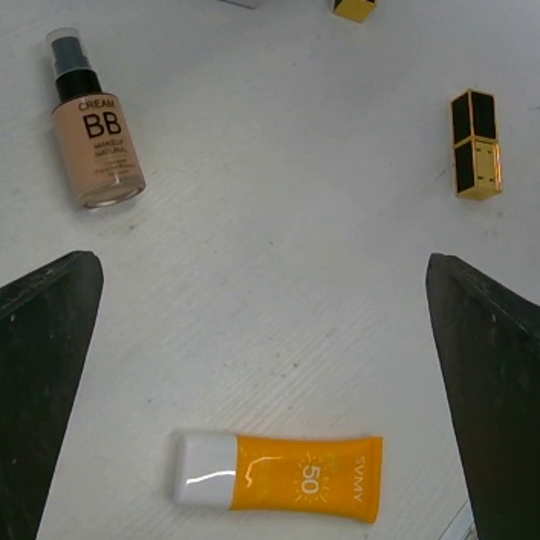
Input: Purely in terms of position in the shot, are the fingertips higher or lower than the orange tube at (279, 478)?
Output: In the shot, the fingertips appear higher than the orange tube at (279, 478).
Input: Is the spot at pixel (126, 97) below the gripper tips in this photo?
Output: No.
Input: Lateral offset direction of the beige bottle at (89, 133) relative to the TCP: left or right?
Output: That's left.
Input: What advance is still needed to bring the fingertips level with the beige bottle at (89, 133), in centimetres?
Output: About 13.5 centimetres.
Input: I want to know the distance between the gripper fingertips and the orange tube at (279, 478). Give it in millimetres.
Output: Estimated at 200 millimetres.
